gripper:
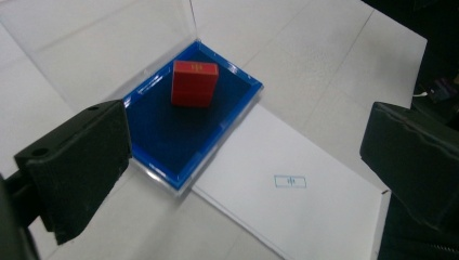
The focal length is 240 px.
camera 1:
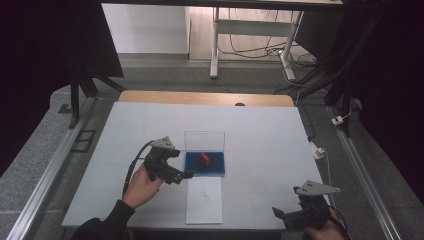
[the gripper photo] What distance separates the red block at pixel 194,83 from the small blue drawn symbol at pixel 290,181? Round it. around 12 cm
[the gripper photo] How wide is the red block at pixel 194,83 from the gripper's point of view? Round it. around 3 cm
